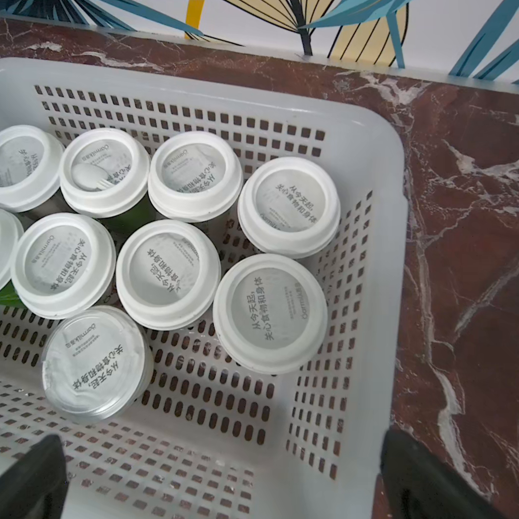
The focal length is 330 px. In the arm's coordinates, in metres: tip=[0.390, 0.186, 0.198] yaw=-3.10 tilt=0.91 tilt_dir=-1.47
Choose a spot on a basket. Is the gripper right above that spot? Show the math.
Basket: pixel (235, 466)
Where the gripper would land: (241, 436)
Gap right in the picture ≈ -0.004 m
Gap up in the picture ≈ -0.017 m
Picture right, in the arm's axes = (cos(yaw), sin(yaw)) = (cos(-3.10), sin(-3.10)) = (-0.999, -0.042)
Picture up, in the arm's axes = (-sin(yaw), cos(yaw)) = (0.042, -0.999)
Move = gap right * picture right + gap up * picture up = -0.004 * (-0.999, -0.042) + (-0.017) * (0.042, -0.999) = (0.003, 0.017) m
Target = tip + move = (0.390, 0.186) + (0.003, 0.017) = (0.393, 0.203) m
Distance to move = sqrt(0.003^2 + 0.017^2) = 0.017 m
Lined up (within 0.02 m)? 0.017 < 0.02, so yes
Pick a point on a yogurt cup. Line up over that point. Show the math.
Yogurt cup: pixel (268, 299)
Where the gripper would land: (241, 436)
Gap right in the picture ≈ 0.021 m
Gap up in the picture ≈ 0.077 m
Picture right, in the arm's axes = (cos(yaw), sin(yaw)) = (cos(-3.10), sin(-3.10)) = (-0.999, -0.042)
Picture up, in the arm's axes = (-sin(yaw), cos(yaw)) = (0.042, -0.999)
Move = gap right * picture right + gap up * picture up = 0.021 * (-0.999, -0.042) + 0.077 * (0.042, -0.999) = (-0.018, -0.078) m
Target = tip + move = (0.390, 0.186) + (-0.018, -0.078) = (0.372, 0.108) m
Distance to move = sqrt((-0.018)^2 + (-0.078)^2) = 0.080 m
Lined up before moving (within 0.02 m)? 0.080 >= 0.02, so no
